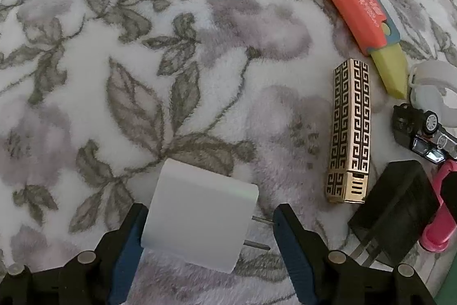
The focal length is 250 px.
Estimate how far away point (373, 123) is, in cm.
13.5
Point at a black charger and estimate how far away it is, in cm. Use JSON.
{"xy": [392, 211], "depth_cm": 10.2}
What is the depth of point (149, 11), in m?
0.137
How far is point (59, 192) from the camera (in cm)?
12.0
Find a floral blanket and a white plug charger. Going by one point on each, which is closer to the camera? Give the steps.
Floral blanket: pixel (88, 68), depth ≈ 13.1 cm
White plug charger: pixel (198, 217), depth ≈ 9.8 cm
Compare the depths: 9.8 < 13.1
Closer to the camera: white plug charger
